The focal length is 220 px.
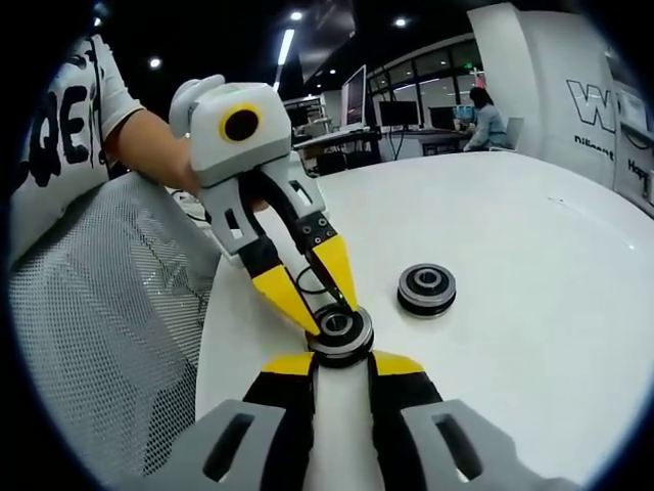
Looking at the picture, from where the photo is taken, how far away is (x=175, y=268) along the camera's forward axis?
0.669 ft

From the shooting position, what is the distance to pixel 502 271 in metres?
0.15

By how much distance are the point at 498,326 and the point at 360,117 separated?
74.5cm

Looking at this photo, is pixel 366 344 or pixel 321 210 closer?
pixel 366 344

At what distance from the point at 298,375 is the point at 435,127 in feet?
11.39

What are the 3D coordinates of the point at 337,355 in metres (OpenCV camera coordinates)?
(0.000, 0.058, 0.112)

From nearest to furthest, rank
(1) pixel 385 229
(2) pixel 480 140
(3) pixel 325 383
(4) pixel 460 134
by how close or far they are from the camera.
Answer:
1. (3) pixel 325 383
2. (1) pixel 385 229
3. (2) pixel 480 140
4. (4) pixel 460 134

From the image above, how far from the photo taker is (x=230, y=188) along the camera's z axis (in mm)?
137

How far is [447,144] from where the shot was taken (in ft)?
5.83

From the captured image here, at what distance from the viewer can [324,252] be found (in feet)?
0.43

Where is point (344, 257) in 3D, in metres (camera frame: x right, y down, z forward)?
(0.005, 0.004, 0.133)

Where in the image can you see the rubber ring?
(342, 354)

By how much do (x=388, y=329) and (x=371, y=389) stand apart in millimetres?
55

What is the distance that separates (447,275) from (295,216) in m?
0.11

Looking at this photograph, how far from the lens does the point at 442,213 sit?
0.27m

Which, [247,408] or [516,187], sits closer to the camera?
[247,408]

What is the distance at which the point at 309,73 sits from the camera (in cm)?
70.8

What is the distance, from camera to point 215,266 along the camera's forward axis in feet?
0.89
